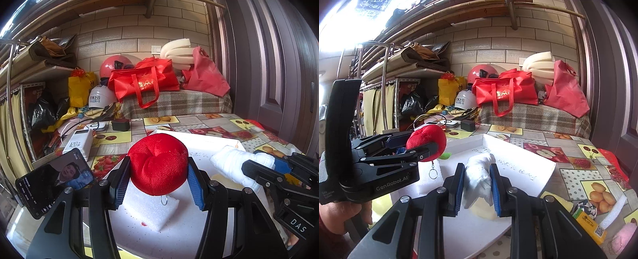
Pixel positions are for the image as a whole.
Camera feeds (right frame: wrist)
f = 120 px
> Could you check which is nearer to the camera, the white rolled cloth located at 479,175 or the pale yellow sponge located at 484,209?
The white rolled cloth.
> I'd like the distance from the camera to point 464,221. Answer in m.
Around 0.151 m.
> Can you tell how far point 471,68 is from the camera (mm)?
Around 1038 mm.
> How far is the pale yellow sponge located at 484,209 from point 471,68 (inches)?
Around 45.5 in.
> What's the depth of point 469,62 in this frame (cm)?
Around 102.7 cm.
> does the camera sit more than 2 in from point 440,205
Yep.
